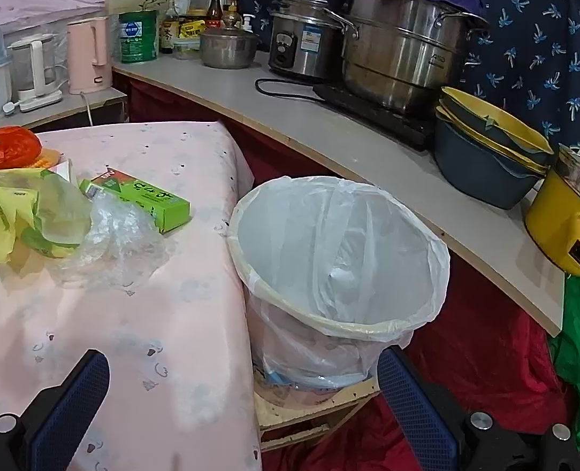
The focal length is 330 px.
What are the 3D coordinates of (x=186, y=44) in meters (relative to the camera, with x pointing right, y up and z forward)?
(-0.317, 0.641, 0.931)

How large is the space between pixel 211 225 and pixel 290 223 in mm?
147

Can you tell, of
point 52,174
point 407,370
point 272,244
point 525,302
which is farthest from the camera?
point 272,244

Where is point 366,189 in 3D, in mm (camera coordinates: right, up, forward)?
(105, 63, 443)

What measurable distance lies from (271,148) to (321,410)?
18.85 inches

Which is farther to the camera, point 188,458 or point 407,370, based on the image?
point 188,458

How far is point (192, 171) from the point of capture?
448 mm

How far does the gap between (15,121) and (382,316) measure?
980 mm

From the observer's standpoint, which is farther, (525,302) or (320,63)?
(320,63)

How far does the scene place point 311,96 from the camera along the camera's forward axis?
76.2cm

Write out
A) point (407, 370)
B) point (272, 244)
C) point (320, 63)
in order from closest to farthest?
point (407, 370) → point (272, 244) → point (320, 63)

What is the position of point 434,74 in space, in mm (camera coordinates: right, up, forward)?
(299, 325, 568)

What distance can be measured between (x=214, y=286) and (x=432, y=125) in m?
0.562

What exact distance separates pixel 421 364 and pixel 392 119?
1.632 ft

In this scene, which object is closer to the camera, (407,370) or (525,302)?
(407,370)

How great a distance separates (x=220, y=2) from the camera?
1.074m

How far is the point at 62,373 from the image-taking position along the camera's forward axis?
197mm

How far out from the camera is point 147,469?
16.5 cm

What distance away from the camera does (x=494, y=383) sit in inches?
19.27

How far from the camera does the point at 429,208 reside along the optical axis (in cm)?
44.0

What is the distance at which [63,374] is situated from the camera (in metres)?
0.198

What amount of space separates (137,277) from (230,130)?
0.466 metres

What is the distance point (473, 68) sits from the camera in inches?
30.19
